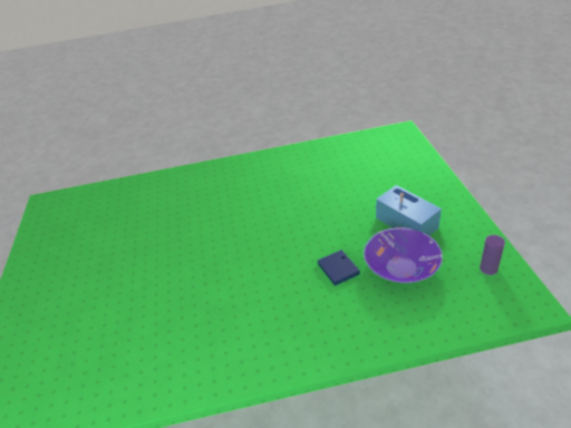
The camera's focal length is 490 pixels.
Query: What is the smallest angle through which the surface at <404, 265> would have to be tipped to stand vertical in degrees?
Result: Around 90 deg.
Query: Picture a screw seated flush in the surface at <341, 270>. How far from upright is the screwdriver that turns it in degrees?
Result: Around 1 deg.
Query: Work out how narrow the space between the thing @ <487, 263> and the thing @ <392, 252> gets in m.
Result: Around 0.083 meters.
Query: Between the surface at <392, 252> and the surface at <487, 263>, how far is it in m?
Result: Around 0.204 meters.
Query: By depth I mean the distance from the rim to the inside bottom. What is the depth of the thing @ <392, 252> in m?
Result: Around 0.043 meters.
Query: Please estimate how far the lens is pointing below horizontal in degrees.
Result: Around 40 deg.
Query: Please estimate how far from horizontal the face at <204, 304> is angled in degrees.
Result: Around 0 deg.
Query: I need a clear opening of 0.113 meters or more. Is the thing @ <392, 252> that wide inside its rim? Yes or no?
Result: Yes.
